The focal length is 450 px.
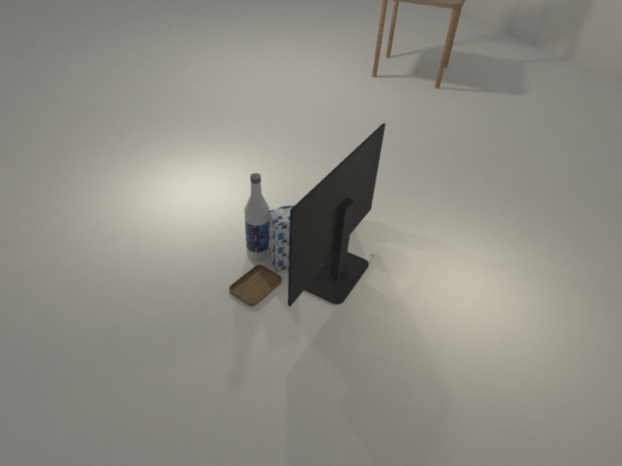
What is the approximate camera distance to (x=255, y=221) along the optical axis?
52.27 inches

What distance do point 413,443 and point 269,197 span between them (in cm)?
100.6

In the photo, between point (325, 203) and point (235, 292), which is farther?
point (235, 292)

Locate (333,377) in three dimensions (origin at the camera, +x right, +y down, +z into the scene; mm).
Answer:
(56, 364, 1128)

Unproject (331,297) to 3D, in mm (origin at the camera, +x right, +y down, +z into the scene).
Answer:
(61, 189, 1320)

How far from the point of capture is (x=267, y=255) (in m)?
1.44

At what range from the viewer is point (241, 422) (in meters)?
1.03

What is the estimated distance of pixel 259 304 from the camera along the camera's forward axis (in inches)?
51.06

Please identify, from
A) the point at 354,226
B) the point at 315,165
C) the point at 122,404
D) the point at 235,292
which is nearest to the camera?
the point at 122,404

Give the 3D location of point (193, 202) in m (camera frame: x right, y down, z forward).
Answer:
(-0.434, -0.114, 1.660)

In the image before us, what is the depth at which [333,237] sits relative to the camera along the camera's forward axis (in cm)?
127.4

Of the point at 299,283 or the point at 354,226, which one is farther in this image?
the point at 354,226

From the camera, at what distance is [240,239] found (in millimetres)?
1512

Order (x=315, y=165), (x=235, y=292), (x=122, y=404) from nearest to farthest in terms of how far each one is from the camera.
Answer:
(x=122, y=404)
(x=235, y=292)
(x=315, y=165)

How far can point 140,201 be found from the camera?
1647 millimetres

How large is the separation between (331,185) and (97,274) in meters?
0.78

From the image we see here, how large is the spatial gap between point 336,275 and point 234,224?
1.423 ft

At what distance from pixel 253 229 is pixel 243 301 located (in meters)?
0.22

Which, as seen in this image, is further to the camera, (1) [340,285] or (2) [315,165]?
(2) [315,165]

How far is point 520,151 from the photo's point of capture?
6.832ft

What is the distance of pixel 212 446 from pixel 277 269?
0.56 meters

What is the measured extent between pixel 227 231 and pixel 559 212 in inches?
49.67

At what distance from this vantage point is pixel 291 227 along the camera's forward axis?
3.284 feet
